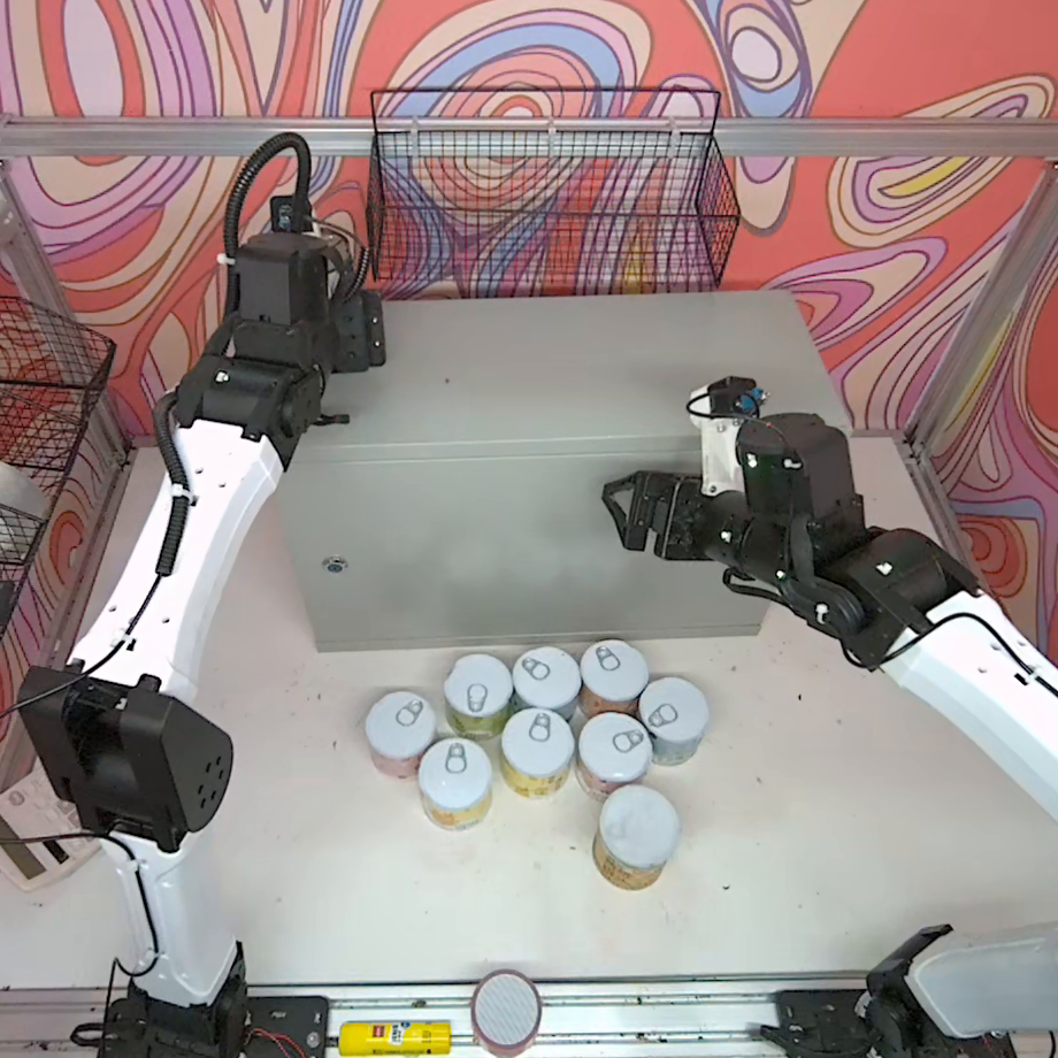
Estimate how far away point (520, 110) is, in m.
0.931
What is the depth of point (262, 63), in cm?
88.4
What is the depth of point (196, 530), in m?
0.521
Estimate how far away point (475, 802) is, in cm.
84.3
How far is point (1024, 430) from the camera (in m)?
1.058
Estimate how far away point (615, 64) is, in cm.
89.7
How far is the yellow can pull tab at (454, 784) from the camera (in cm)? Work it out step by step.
Opposite edges: (454, 736), (454, 833)
True size ≈ 9.5 cm
Apparent size = 833 − 736 = 97 px
Focal length ≈ 840 px
Depth = focal length × true size ÷ apparent size = 840 × 9.5 ÷ 97 = 82.3 cm
